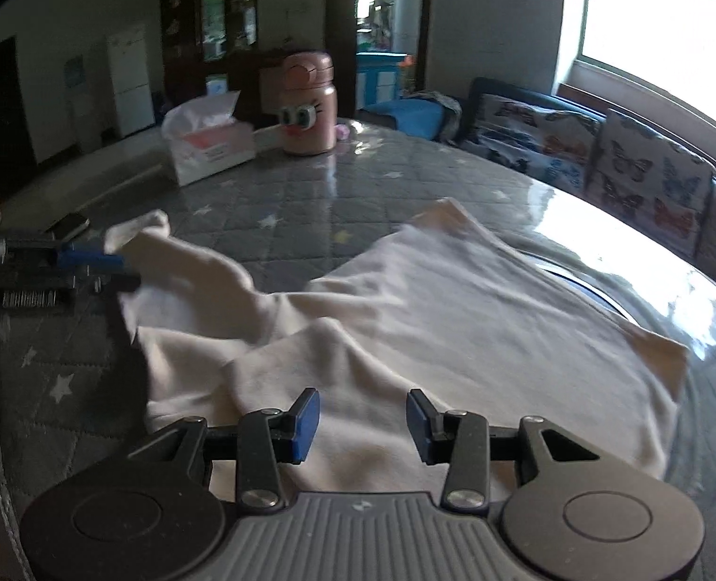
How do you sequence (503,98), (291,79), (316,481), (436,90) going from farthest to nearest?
(436,90)
(503,98)
(291,79)
(316,481)

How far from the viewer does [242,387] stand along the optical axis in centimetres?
16.6

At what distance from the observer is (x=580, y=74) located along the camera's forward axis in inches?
64.13

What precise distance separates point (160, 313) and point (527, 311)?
0.921ft

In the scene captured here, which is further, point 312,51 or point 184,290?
point 312,51

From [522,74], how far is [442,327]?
191.2 centimetres

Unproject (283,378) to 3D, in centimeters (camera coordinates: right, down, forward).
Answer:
(-3.9, 4.6, 17.7)

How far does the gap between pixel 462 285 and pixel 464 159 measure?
32.0cm

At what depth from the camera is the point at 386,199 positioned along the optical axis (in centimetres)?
37.8

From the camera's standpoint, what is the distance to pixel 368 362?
0.626ft

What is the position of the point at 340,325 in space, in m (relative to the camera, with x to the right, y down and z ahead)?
(-0.011, 0.021, 0.207)

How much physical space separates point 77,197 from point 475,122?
298.8 centimetres

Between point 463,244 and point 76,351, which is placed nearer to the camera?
point 76,351

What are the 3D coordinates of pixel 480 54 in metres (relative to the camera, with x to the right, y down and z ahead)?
(0.671, -1.334, 1.553)

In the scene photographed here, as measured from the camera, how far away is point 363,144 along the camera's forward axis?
52.9 cm

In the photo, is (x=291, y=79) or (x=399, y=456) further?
(x=291, y=79)

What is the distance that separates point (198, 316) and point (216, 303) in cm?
1.7

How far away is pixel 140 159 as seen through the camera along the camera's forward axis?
261.8 centimetres

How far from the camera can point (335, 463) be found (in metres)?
0.151

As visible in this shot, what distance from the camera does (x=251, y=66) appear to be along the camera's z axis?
2.460 metres

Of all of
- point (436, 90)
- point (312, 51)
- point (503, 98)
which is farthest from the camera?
point (312, 51)

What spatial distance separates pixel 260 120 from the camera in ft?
9.733

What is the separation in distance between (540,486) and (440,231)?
0.927 feet
